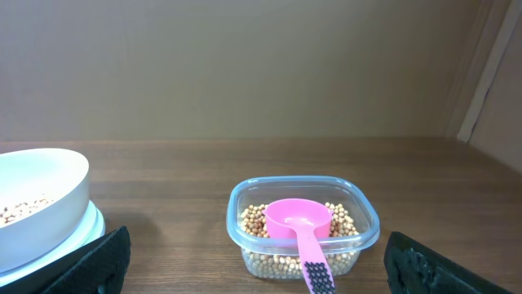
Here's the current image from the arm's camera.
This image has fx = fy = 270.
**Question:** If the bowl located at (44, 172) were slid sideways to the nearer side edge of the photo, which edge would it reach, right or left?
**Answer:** Left

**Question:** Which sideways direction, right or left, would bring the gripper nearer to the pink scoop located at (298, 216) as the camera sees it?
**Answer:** Right

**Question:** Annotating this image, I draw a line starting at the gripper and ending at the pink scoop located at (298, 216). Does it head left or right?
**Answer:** Right

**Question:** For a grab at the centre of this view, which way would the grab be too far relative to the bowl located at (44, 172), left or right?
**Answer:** Right

